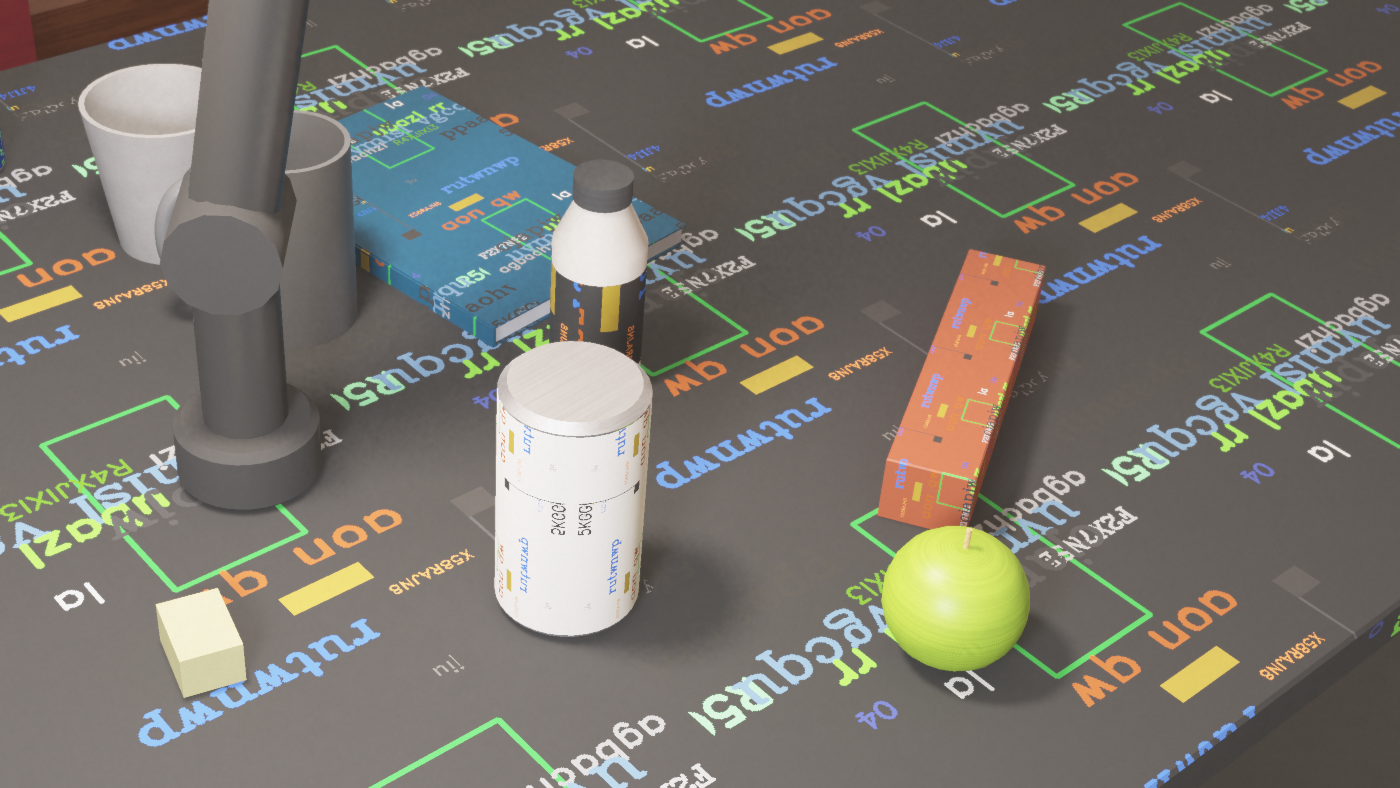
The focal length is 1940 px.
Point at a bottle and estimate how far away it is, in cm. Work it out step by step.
Pixel: (600, 262)
Edges: (551, 258), (646, 264)
Apparent size = sqrt((646 - 551)**2 + (264 - 258)**2) = 95 px
Actual size ~ 4.8 cm
Depth = focal length * actual size / apparent size = 1940 * 4.8 / 95 = 98.0 cm
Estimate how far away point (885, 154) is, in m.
1.248
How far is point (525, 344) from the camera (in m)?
1.051
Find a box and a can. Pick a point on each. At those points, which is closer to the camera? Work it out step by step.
Box: at (962, 394), depth ~ 98.1 cm
Can: at (570, 487), depth ~ 81.5 cm
Compare the depths: 81.5 < 98.1
Answer: can
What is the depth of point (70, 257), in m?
1.086
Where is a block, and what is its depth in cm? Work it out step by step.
Pixel: (201, 642)
Edges: (188, 596), (214, 688)
Apparent size = sqrt((214 - 188)**2 + (688 - 596)**2) = 96 px
Actual size ~ 4.3 cm
Depth = focal length * actual size / apparent size = 1940 * 4.3 / 96 = 86.9 cm
